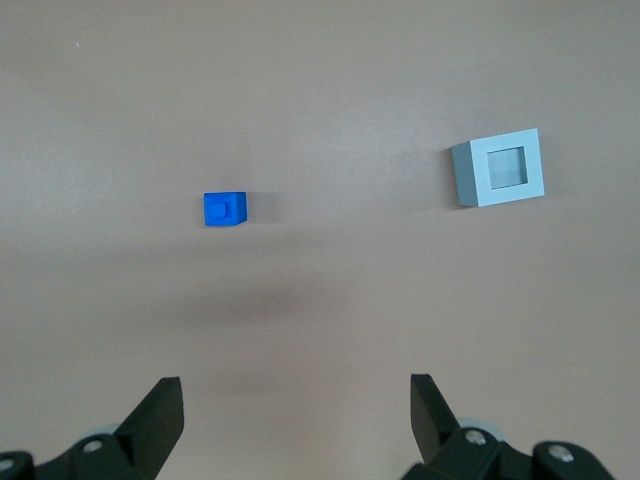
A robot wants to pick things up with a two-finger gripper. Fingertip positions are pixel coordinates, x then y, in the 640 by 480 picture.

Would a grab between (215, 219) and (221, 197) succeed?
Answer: No

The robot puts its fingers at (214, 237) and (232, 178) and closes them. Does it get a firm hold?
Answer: Yes

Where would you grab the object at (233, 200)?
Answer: [[209, 181], [237, 236]]

